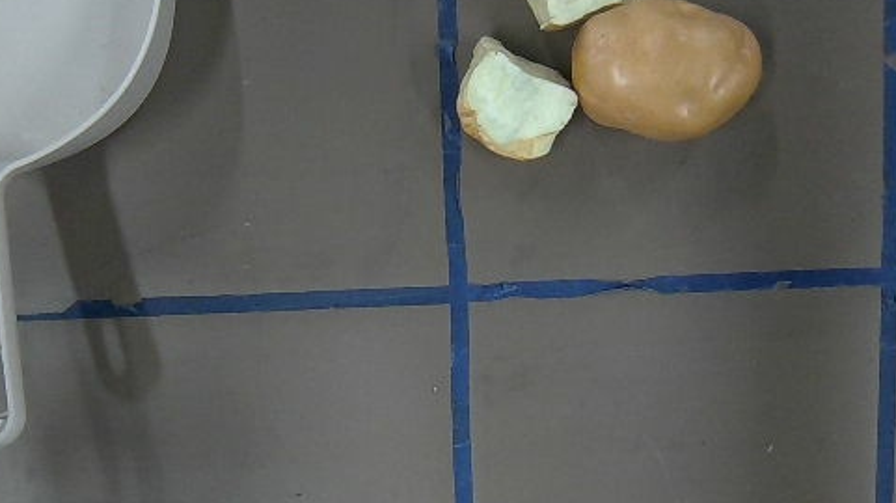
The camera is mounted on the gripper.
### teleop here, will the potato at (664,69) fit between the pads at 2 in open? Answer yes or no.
No

